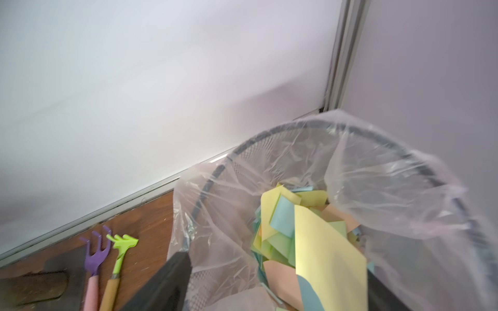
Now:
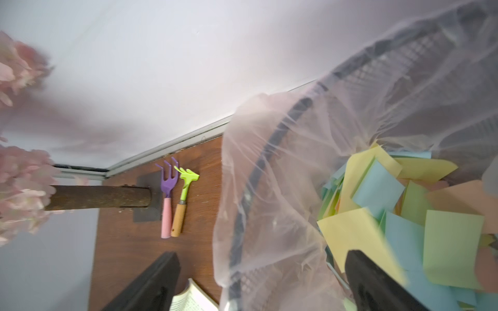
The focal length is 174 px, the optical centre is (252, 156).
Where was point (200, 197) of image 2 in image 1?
[138, 265]
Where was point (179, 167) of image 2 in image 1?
[113, 235]
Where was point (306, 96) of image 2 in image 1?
[221, 164]
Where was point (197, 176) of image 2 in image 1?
[135, 242]
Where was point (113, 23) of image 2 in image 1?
[65, 109]
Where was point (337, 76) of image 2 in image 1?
[235, 153]
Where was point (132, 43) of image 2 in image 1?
[80, 123]
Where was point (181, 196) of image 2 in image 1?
[114, 269]
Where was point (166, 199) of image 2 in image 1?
[92, 278]
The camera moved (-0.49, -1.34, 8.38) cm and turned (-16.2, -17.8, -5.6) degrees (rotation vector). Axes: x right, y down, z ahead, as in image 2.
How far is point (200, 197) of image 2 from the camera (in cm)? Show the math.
In image 1: (138, 265)
Lens distortion: small, but non-square pixels can throw off triangulation
Depth ≈ 46.4 cm
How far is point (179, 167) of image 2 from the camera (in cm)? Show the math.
In image 1: (113, 235)
Lens distortion: small, but non-square pixels can throw off triangulation
Depth ≈ 52.1 cm
